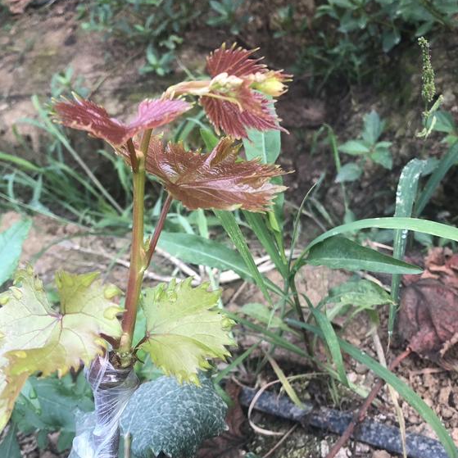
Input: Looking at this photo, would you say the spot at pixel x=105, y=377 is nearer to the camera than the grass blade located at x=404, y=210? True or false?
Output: True
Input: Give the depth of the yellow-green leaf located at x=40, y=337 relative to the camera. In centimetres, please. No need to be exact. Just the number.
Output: 23
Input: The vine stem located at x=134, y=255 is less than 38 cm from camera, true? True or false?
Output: True
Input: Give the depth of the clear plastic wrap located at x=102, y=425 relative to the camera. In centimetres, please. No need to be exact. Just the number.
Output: 27
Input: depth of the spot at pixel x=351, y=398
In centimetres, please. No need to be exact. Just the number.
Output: 42
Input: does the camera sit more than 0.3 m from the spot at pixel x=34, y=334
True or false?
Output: False
